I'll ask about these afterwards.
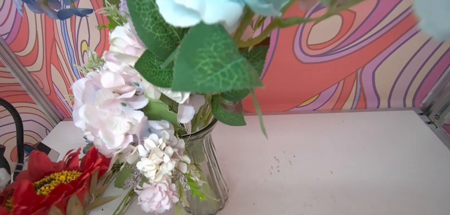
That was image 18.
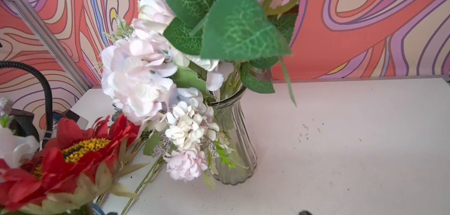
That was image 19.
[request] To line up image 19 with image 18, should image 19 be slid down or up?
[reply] down
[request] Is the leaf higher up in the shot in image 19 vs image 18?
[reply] yes
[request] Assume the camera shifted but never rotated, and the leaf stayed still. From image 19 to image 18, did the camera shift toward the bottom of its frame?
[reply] no
